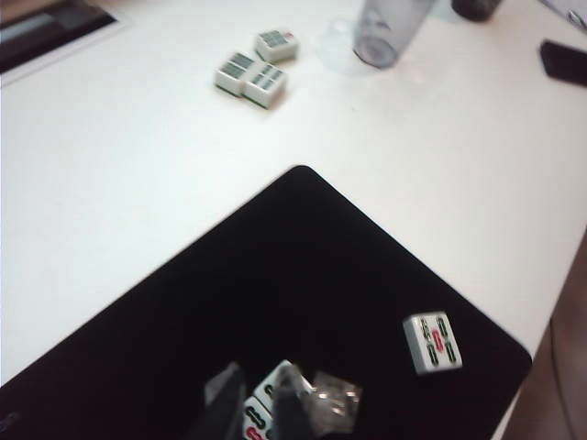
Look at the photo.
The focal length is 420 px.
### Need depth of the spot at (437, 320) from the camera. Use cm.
Depth: 34.4 cm.

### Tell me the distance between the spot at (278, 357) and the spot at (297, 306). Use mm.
Somewhere around 44 mm.

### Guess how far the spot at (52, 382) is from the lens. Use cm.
28.4 cm from the camera.

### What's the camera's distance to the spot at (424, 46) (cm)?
The camera is 58.7 cm from the spot at (424, 46).

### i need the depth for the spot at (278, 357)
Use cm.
The camera is 32.4 cm from the spot at (278, 357).

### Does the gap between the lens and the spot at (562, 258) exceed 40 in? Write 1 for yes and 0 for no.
0

